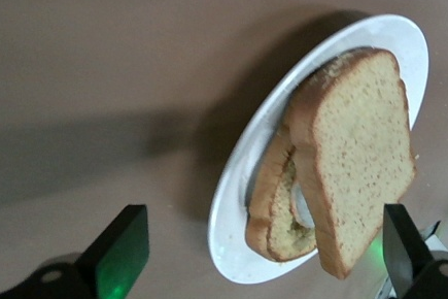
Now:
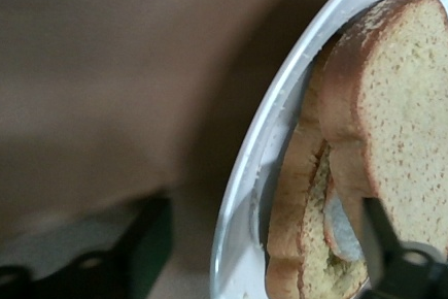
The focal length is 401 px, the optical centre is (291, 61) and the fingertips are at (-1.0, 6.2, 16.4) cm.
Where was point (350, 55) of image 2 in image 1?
[314, 92]
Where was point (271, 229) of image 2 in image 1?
[253, 197]
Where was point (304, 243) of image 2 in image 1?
[274, 210]
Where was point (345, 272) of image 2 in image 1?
[304, 236]
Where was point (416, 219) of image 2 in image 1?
[352, 203]
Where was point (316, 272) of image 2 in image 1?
[281, 231]
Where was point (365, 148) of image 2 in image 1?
[316, 154]
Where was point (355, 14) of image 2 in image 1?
[327, 62]
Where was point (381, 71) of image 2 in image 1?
[334, 104]
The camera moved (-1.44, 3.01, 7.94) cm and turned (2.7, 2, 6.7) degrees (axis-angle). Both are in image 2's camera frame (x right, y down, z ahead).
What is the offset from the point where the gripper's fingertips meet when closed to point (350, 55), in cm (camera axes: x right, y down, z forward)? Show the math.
Same point in image 1: (314, 92)
Lens distortion: small
With the camera's turn undone = (314, 92) rotated by (-2.7, -2, -6.7) degrees = (305, 109)
Shift in y = 109 - 55 = 54 px
Pixels from centre = 109 - 61 = 48 px
Depth = (focal length · move down - pixels from centre · move ahead) / shift = (401 · 3.01 - 48 · 7.94) / 54 = (1207.01 - 381.12) / 54 = 825.89 / 54 = 15.3 cm
Right of the camera = (x - centre x) · depth / focal length = (350 - 291) · 15.3 / 401 = 2.3 cm
Down from the camera = (y - centre y) · depth / focal length = (55 - 61) · 15.3 / 401 = -0.2 cm
Offset = (right, down, depth) - fingertips = (2.3, -0.2, 15.3) - (-1.0, 6.2, 16.4) = (3.3, -6.4, -1.1) cm
Between the fingers? no
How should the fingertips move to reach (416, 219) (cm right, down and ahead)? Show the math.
Same point in image 1: (352, 203)
Lens distortion: small
With the camera's turn undone = (352, 203) rotated by (-2.7, -2, -6.7) degrees = (356, 216)
Shift in x = 356 - 416 = -60 px
Pixels from centre = 356 - 291 = 65 px
Depth = (focal length · move right - pixels from centre · move ahead) / shift = (401 · (-1.44) - 65 · 7.94) / (-60) = (-577.44 - 516.1) / (-60) = -1093.54 / (-60) = 18.2 cm
Right of the camera = (x - centre x) · depth / focal length = (416 - 291) · 18.2 / 401 = 5.7 cm
Down from the camera = (y - centre y) · depth / focal length = (219 - 61) · 18.2 / 401 = 7.2 cm
Offset = (right, down, depth) - fingertips = (5.7, 7.2, 18.2) - (-1.0, 6.2, 16.4) = (6.7, 1.0, 1.8) cm
Between the fingers? no
